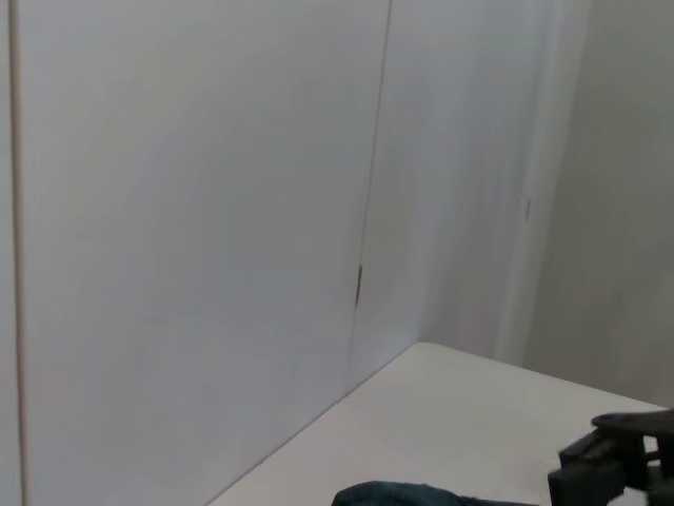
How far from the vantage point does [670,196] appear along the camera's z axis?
1.576 meters

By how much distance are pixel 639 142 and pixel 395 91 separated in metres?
1.188

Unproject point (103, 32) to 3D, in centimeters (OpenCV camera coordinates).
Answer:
(-11.1, -11.0, 31.7)

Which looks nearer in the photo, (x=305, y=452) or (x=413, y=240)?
(x=305, y=452)

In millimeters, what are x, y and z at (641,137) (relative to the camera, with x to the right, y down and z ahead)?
(762, -291, 1585)

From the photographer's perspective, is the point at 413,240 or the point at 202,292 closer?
the point at 202,292

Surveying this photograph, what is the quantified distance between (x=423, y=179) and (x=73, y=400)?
1.665 feet

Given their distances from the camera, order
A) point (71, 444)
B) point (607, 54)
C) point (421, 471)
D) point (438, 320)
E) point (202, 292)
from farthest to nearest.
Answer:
point (607, 54)
point (438, 320)
point (421, 471)
point (202, 292)
point (71, 444)

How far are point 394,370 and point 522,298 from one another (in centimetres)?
85.4

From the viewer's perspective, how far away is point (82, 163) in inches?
12.73

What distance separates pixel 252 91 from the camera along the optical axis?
431 mm

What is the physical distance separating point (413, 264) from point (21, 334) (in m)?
0.545

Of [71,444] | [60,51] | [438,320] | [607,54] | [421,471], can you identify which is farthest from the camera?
[607,54]

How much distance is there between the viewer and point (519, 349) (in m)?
1.698

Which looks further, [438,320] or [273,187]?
[438,320]

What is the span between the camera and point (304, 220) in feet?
1.753

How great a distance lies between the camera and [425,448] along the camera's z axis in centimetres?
62.7

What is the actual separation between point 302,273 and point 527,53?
0.695m

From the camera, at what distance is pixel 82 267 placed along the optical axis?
338 mm

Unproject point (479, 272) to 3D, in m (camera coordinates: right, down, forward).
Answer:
(0.257, 0.028, 1.104)

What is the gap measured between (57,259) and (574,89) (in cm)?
156.7

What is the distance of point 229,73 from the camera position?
0.407 metres

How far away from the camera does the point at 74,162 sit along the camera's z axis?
12.55 inches
